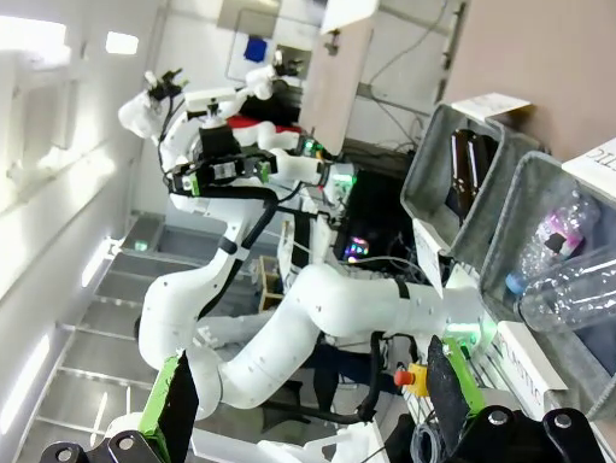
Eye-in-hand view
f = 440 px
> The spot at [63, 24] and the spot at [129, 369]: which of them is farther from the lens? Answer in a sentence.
The spot at [129, 369] sits farther back.
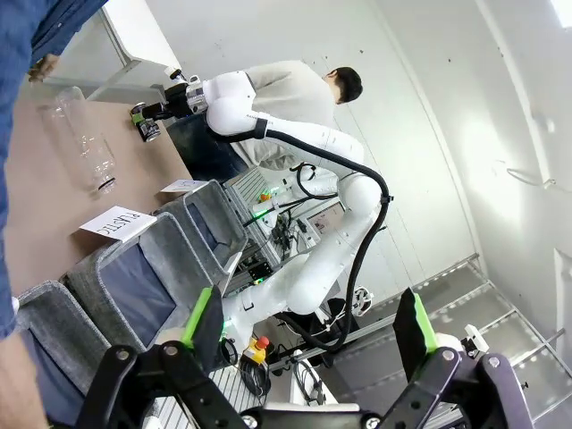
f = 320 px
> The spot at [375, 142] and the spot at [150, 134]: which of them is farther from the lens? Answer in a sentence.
The spot at [375, 142] sits farther back.
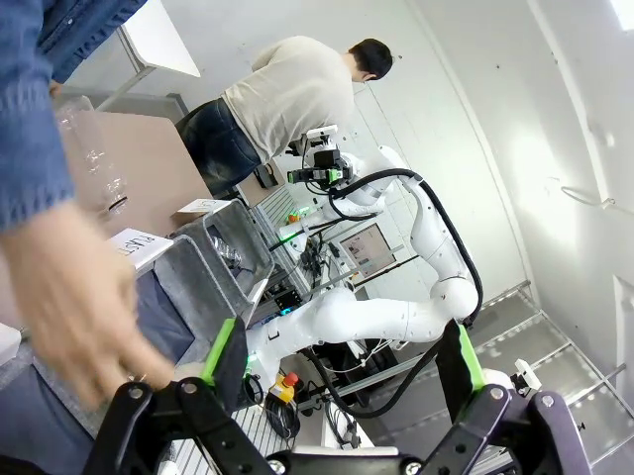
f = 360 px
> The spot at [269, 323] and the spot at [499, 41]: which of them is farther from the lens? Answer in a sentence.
The spot at [499, 41] sits farther back.
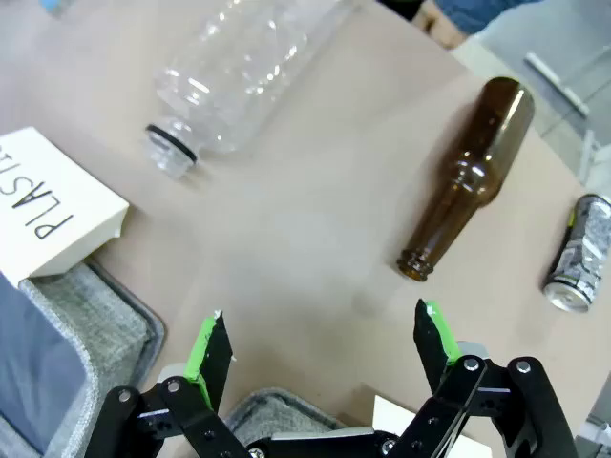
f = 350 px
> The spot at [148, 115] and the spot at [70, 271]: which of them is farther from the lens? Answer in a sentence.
The spot at [148, 115] sits farther back.
